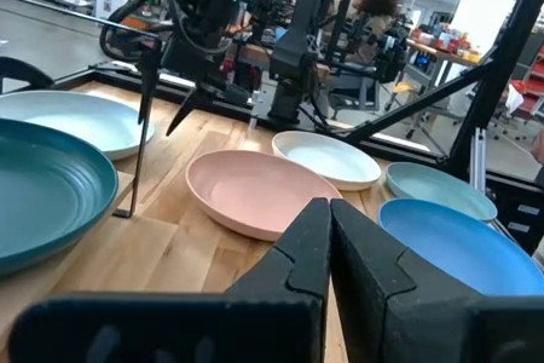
the pink plate at column 253, row 189 side relative to gripper (left/right) = left
remaining gripper advance to the pink plate at column 253, row 189 = 15.0 inches
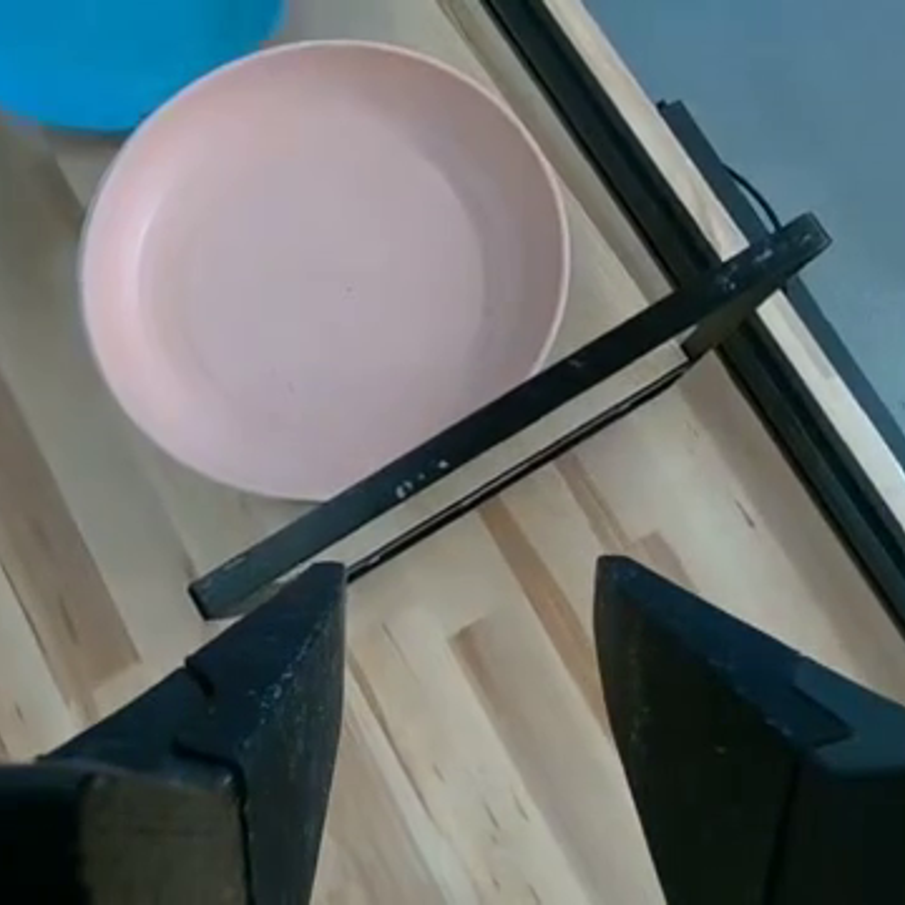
the pink plate at column 325, row 262 side relative to gripper (left/right) = left
remaining gripper advance to the pink plate at column 325, row 262 = 10.2 inches
